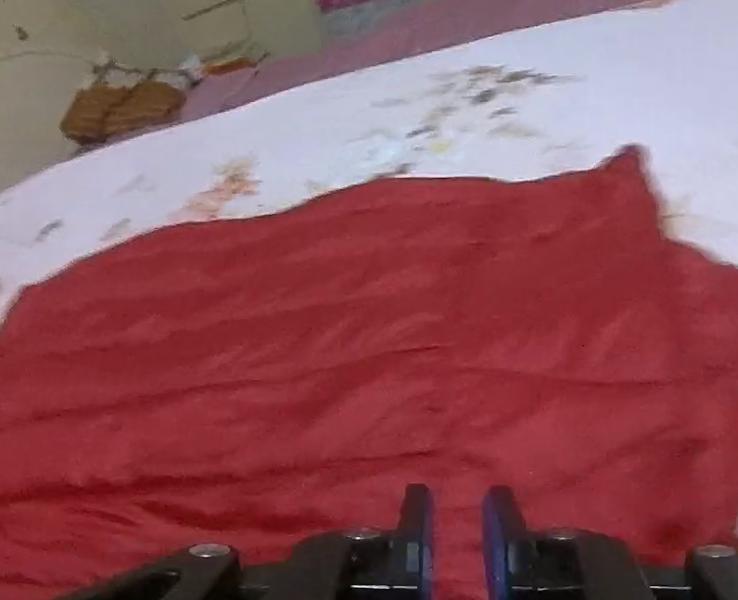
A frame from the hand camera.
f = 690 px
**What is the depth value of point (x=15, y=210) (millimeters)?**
That's 852 millimeters.

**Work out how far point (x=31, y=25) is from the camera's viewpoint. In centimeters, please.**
About 180.9 centimeters from the camera.

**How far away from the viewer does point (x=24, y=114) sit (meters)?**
Maybe 1.778 meters.

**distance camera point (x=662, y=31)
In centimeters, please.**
That's 59.9 centimeters.

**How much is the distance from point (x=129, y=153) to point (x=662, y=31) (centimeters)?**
Straight line: 63.4 centimeters.

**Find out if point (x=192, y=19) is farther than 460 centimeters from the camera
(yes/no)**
no

